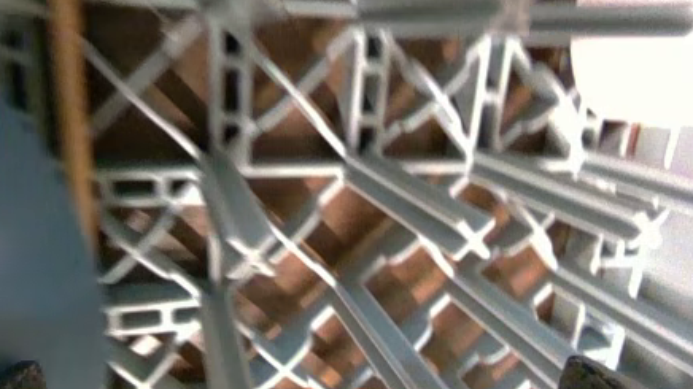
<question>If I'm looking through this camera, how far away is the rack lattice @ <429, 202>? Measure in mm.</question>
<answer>Roughly 142 millimeters from the viewpoint.</answer>
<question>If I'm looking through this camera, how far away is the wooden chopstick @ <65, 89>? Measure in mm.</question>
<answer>Roughly 149 millimeters from the viewpoint.</answer>
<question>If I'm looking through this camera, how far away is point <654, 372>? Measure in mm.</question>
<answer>Roughly 269 millimeters from the viewpoint.</answer>
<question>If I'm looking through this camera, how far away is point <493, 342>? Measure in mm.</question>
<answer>Roughly 249 millimeters from the viewpoint.</answer>
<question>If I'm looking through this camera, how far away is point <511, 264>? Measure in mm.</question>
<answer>Roughly 248 millimeters from the viewpoint.</answer>
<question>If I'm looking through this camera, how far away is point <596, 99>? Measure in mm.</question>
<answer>Roughly 209 millimeters from the viewpoint.</answer>
